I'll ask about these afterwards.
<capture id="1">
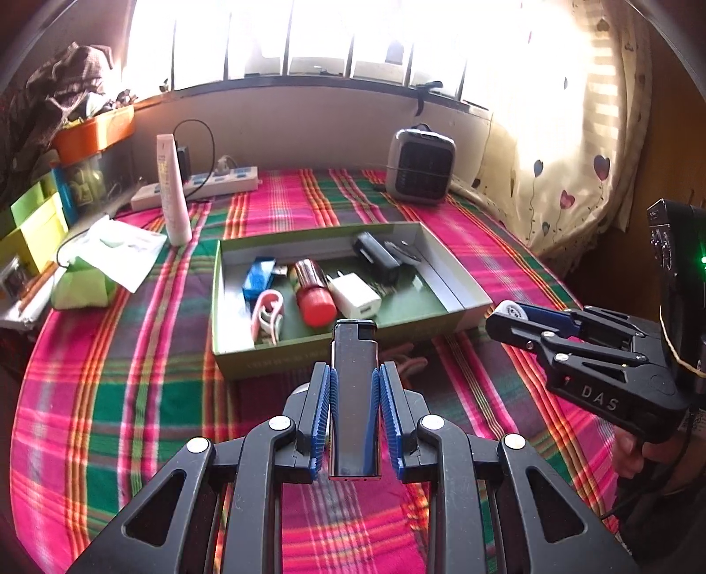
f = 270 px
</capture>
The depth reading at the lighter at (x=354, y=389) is 0.118 m.
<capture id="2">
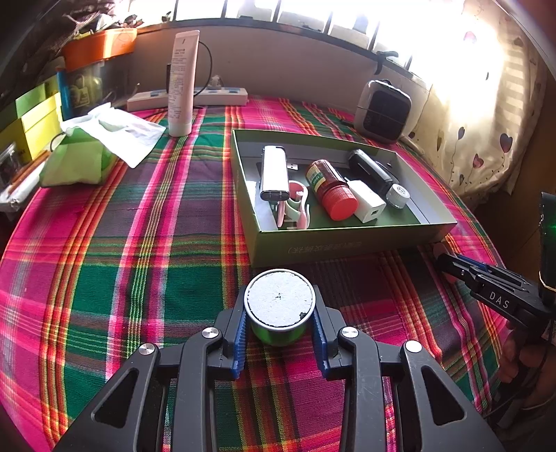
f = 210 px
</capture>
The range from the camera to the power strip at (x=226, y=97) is 0.353 m.
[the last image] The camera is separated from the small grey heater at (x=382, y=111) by 0.354 m.
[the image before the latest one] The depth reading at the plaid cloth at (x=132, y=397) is 0.155 m.
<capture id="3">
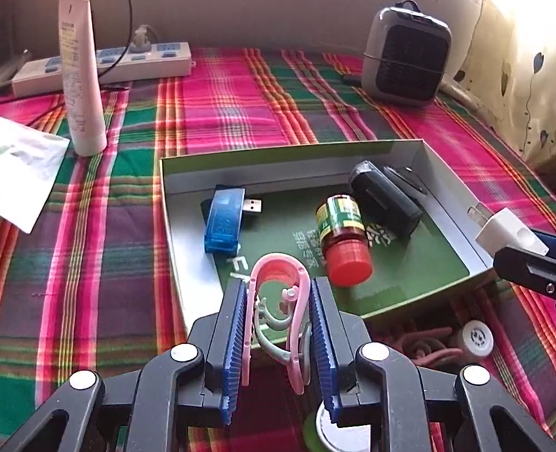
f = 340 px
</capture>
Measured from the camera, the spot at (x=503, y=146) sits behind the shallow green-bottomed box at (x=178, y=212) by 0.183 m.
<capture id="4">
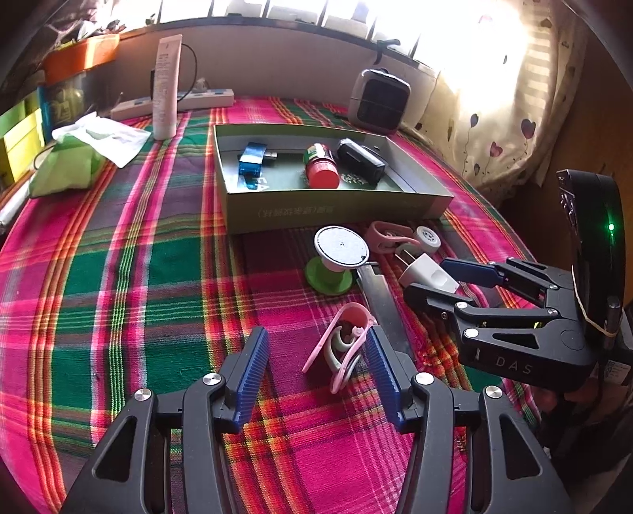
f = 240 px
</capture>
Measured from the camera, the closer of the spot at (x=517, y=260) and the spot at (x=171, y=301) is the spot at (x=171, y=301).
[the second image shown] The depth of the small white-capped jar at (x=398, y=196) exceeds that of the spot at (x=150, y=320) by 0.118 m.
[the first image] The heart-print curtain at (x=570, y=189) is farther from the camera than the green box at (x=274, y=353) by 0.290 m.
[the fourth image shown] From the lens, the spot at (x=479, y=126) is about 0.490 m away.
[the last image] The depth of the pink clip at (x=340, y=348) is 0.121 m.
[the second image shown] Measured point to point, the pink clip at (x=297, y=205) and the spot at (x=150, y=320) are 0.134 m apart.
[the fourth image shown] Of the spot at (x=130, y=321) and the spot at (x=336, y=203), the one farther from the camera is the spot at (x=336, y=203).
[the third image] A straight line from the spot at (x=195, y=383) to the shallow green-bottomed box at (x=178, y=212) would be 0.179 m long.
